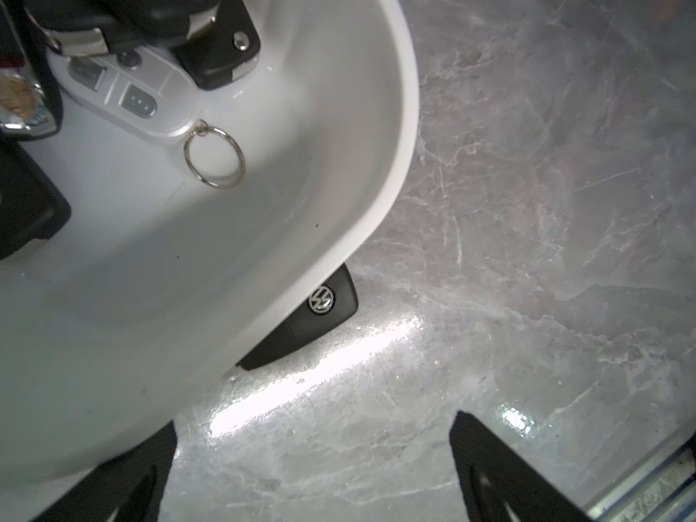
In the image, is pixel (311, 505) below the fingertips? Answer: Yes.
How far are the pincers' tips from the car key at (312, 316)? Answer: About 0.048 m.
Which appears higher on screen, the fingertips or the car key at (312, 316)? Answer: The car key at (312, 316).
